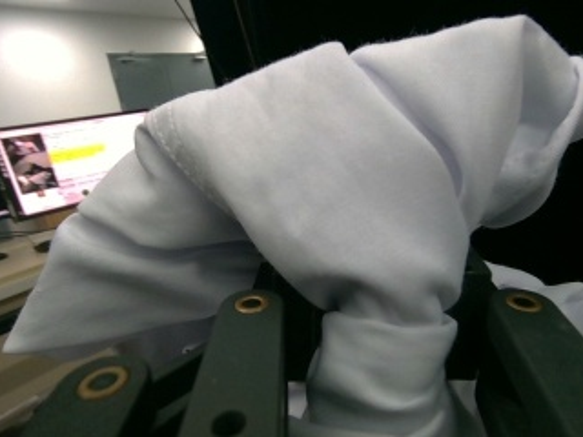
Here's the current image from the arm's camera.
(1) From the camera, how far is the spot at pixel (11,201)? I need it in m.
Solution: 1.612
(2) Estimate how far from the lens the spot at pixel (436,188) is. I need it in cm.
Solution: 6.7
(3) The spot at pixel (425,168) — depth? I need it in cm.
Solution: 6.7
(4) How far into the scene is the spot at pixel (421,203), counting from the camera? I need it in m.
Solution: 0.067
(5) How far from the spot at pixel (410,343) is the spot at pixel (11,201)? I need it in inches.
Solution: 74.6
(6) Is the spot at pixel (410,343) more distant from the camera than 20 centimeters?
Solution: No
